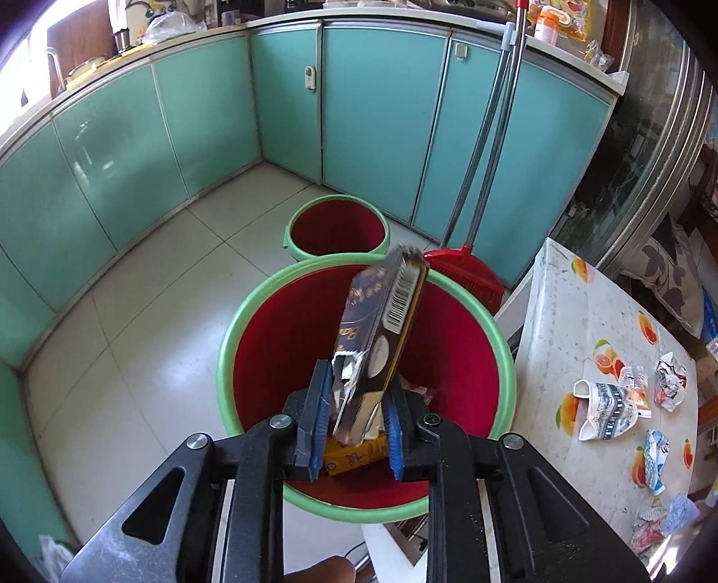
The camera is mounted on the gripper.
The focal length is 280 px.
**Which sits closer to the camera, the spot at <438, 403> or the teal cabinets at <373, 112>, in this frame?**
The spot at <438, 403>.

**How far off is the red broom at <467, 269> from whoever took this picture? [cm] No need to be exact.**
Approximately 69 centimeters.

**Need depth of the spot at <514, 393> from the camera. [cm] No need to be exact.**
Approximately 18 centimeters.

**camera-to-fruit-print cloth at <584, 323> minus camera-to-dark brown cigarette box at <382, 328>? [cm] No need to be exact.**
Approximately 17 centimeters.

**Distance of the spot at <244, 158> from the lens? [cm] No need to be exact.**
Approximately 116 centimeters.

